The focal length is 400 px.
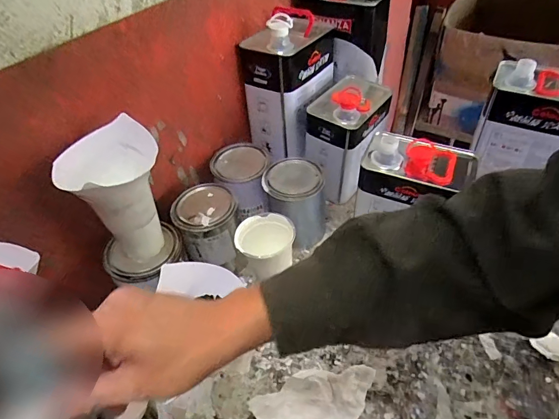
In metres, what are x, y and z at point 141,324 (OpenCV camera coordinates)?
(-0.089, 0.074, 0.264)

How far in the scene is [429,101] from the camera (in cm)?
112.0

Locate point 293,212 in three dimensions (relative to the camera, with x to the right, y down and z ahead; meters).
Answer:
(0.027, 0.006, 0.749)

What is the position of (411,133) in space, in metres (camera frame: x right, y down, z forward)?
(0.411, -0.239, 1.220)

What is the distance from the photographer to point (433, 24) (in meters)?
1.020

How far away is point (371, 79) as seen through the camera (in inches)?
32.06

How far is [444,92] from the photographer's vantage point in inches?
41.91

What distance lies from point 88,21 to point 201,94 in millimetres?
219

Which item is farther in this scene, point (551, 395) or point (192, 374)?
point (551, 395)

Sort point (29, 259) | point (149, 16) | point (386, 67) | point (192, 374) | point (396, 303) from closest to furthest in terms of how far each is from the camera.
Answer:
point (192, 374)
point (396, 303)
point (29, 259)
point (149, 16)
point (386, 67)

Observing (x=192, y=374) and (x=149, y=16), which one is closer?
(x=192, y=374)

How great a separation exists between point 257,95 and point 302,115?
91 mm

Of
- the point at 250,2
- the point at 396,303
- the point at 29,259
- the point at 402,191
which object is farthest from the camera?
the point at 250,2

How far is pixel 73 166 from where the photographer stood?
1.536 feet

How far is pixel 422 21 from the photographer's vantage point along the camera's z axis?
101.7 cm

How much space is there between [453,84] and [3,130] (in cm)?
99.4

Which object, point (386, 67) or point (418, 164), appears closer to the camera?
point (418, 164)

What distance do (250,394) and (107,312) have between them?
1.134 ft

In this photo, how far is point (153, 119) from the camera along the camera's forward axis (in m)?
0.605

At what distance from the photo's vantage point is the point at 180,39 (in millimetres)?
582

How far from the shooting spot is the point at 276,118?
0.730 m

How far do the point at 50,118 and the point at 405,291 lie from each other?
1.446ft

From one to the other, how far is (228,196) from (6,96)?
1.069 ft
